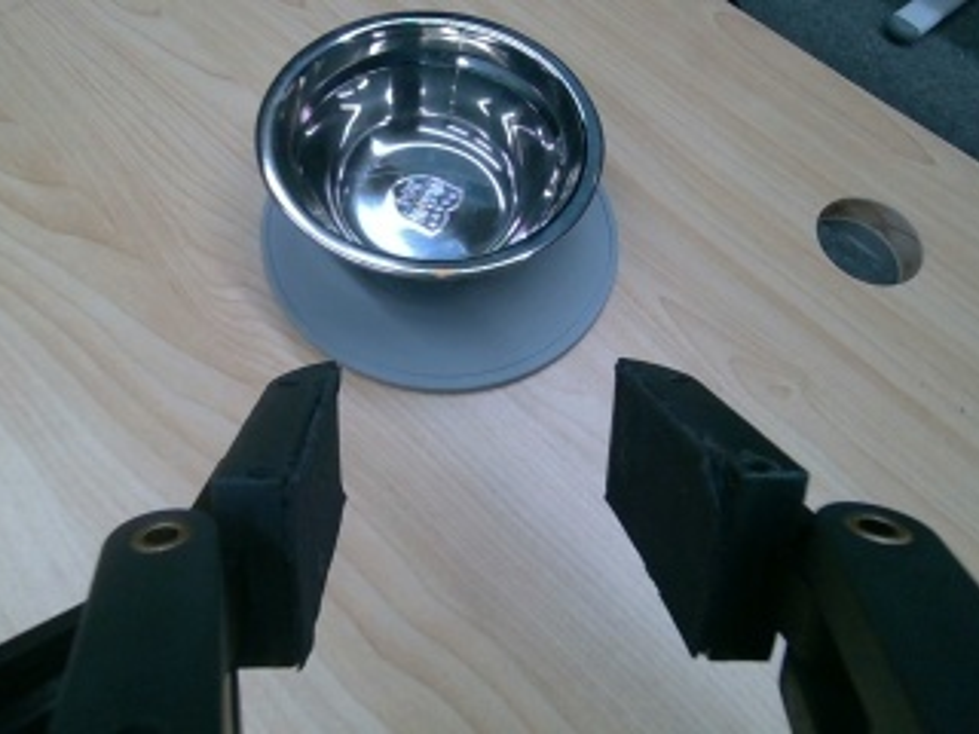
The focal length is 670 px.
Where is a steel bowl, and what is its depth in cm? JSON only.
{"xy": [429, 126], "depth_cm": 30.9}
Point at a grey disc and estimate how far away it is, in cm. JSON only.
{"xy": [429, 334], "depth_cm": 27.9}
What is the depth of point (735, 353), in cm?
28.6
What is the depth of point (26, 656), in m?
0.062
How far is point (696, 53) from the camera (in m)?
0.361
